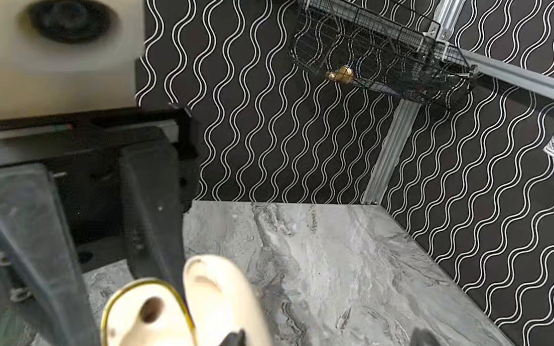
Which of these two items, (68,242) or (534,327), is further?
(534,327)

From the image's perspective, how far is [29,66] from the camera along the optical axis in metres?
0.102

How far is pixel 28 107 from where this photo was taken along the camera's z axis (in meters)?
0.135

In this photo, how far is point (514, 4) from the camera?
1.958ft

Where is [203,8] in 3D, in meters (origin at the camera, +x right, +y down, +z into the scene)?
(-0.114, -0.253, 0.563)

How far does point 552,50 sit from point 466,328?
0.490m

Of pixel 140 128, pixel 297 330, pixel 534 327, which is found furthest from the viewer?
pixel 534 327

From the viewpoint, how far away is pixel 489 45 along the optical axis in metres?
0.641

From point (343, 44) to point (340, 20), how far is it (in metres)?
0.049

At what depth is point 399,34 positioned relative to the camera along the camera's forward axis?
69.1 cm

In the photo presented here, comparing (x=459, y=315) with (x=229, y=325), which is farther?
(x=459, y=315)

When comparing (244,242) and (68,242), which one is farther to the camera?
(244,242)

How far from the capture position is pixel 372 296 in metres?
0.552

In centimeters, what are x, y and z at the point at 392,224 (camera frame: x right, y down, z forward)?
(28.1, 11.5, 78.1)

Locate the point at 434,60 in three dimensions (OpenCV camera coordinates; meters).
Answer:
(0.363, -0.244, 0.716)

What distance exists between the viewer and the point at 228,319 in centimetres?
9.8

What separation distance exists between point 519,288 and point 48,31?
0.727 m

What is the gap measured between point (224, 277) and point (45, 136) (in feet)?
0.295

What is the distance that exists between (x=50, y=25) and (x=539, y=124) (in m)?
0.708

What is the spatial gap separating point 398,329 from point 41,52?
537 mm

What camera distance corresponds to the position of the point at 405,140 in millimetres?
839

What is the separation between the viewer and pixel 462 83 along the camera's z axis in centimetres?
67.7

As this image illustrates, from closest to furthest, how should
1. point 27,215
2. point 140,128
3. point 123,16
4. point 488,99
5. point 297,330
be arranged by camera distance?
1. point 123,16
2. point 27,215
3. point 140,128
4. point 297,330
5. point 488,99
